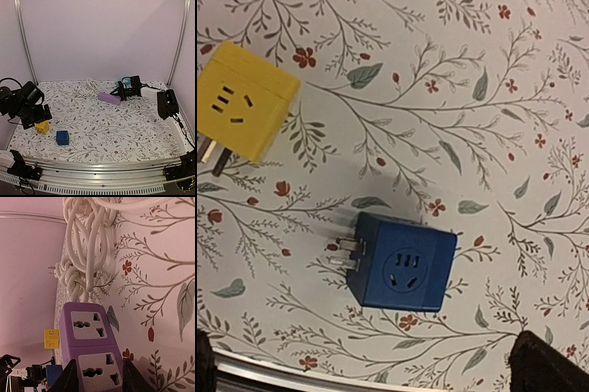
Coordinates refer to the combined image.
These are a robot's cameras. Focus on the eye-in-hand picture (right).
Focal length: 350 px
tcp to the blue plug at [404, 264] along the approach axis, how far 11.6 cm
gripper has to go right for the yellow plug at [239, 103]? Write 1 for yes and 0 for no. 0
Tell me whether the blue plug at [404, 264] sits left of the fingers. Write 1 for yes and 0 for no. 0
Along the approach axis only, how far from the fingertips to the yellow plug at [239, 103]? 13.6 cm
